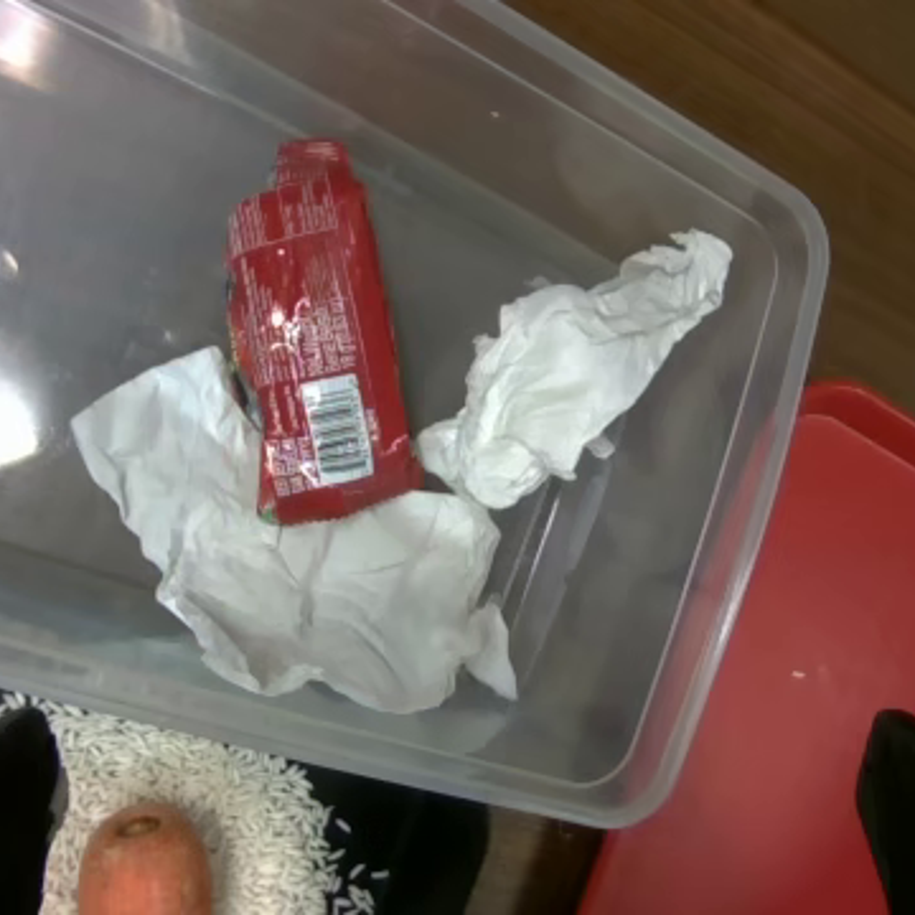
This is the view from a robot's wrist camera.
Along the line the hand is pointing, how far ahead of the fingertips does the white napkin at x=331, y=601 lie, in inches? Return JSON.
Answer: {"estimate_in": 5.7}
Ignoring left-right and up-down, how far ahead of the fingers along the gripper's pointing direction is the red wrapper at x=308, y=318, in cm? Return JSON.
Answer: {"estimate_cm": 17.2}
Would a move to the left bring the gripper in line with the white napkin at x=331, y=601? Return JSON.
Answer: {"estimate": true}
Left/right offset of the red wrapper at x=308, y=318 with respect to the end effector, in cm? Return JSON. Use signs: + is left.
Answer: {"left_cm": 4.7}
